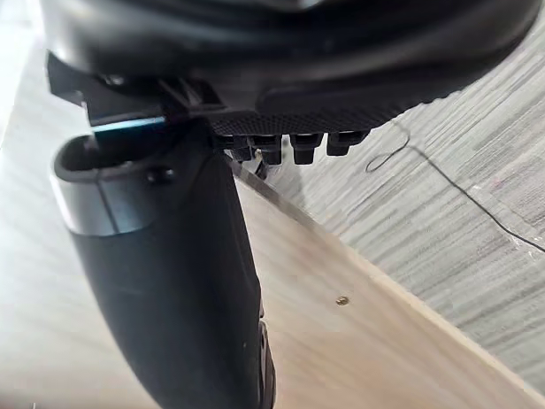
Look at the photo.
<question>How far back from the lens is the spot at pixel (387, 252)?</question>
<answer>around 38.3 in</answer>
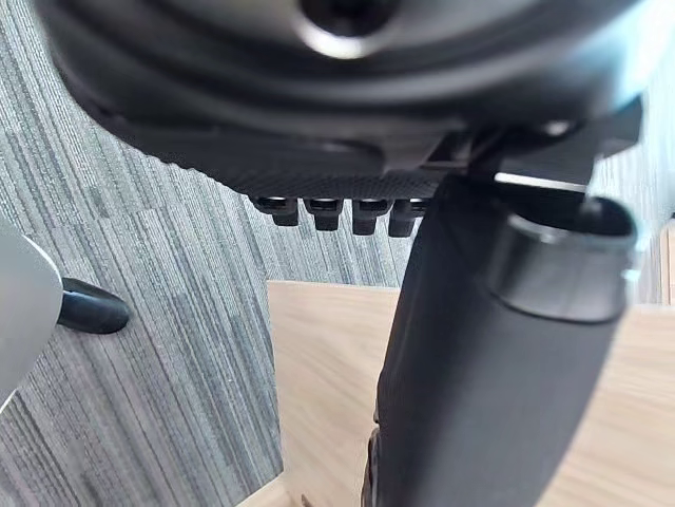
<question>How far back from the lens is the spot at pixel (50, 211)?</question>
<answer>around 18.4 in</answer>
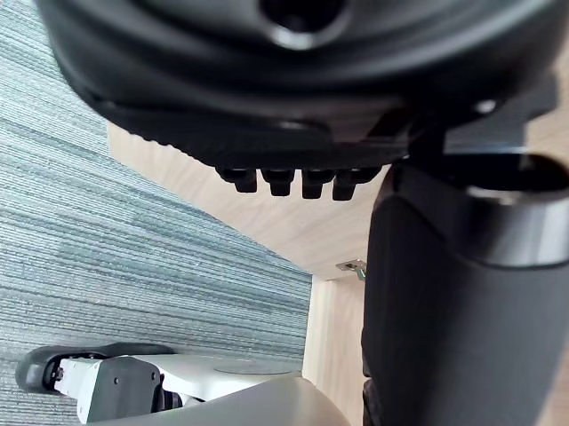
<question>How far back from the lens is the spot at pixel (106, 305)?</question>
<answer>around 15.6 in</answer>
